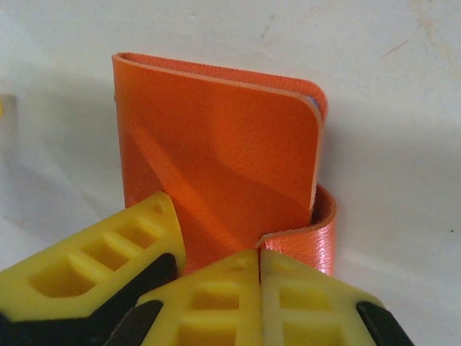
To line the gripper up with the orange wallet at x=226, y=139, it should move 10mm to the left and 35mm up.
In this image, the depth of the orange wallet at x=226, y=139 is roughly 91mm.
